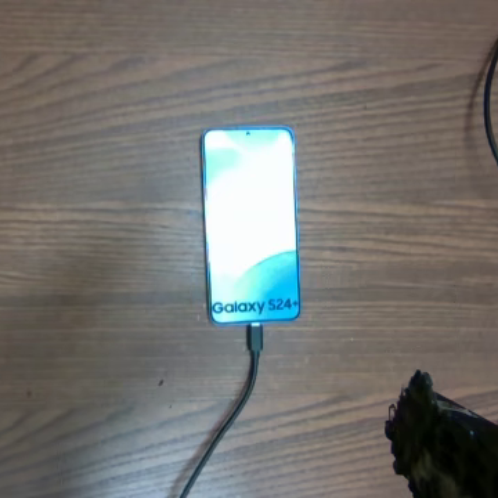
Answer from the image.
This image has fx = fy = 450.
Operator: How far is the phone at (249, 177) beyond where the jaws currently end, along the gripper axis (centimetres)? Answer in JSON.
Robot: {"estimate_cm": 28.1}
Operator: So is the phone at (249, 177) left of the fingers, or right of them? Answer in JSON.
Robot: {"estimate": "right"}
